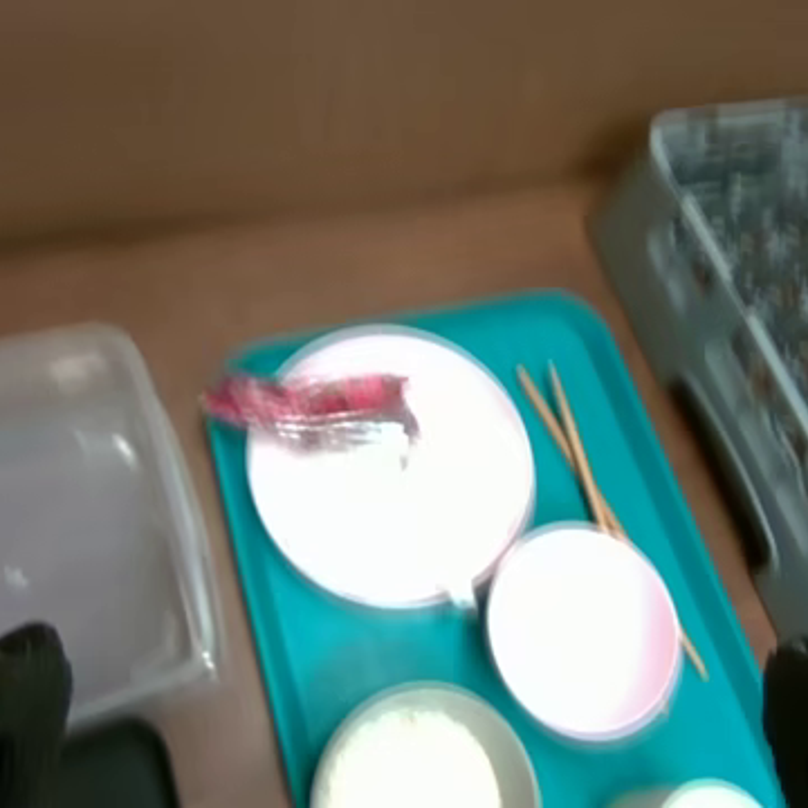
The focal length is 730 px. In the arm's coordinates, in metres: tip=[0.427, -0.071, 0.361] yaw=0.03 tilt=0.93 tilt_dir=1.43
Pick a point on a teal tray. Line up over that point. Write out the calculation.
Teal tray: at (340, 649)
Spot straight below the gripper: (280, 735)
Error right in the picture ≈ 0.032 m
Error up in the picture ≈ 0.049 m
Picture right, in the arm's axes = (cos(yaw), sin(yaw)) = (cos(0.03), sin(0.03)) = (1.000, 0.030)
Picture up, in the arm's axes = (-sin(yaw), cos(yaw)) = (-0.030, 1.000)
Move = error right × picture right + error up × picture up = 0.032 × (1.000, 0.030) + 0.049 × (-0.030, 1.000) = (0.031, 0.050) m
Goal = tip + move = (0.427, -0.071) + (0.031, 0.050) = (0.458, -0.021) m
Length of the move = √(0.031² + 0.050²) = 0.059 m
Lined up before moving (within 0.02 m)? 0.059 ≥ 0.02, so no
